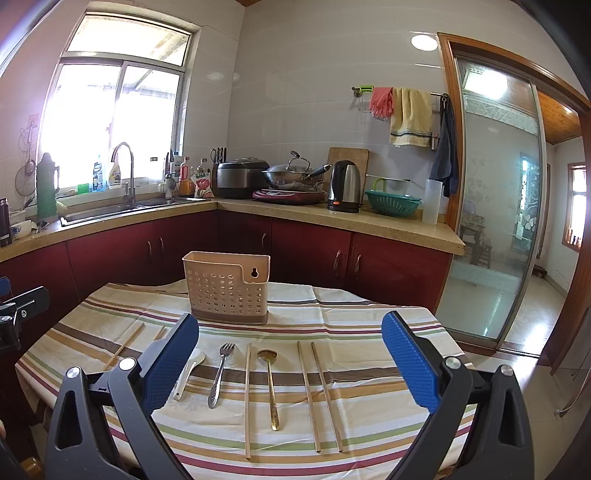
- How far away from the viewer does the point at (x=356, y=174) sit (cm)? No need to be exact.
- 94 cm.
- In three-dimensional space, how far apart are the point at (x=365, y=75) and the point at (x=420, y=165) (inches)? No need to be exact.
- 27 in.
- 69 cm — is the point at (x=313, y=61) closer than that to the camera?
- No.
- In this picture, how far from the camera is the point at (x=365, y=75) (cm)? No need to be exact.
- 105 cm.
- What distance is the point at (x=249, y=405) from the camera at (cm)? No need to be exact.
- 29 cm.
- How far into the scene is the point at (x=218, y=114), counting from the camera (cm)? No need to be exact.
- 161 cm.
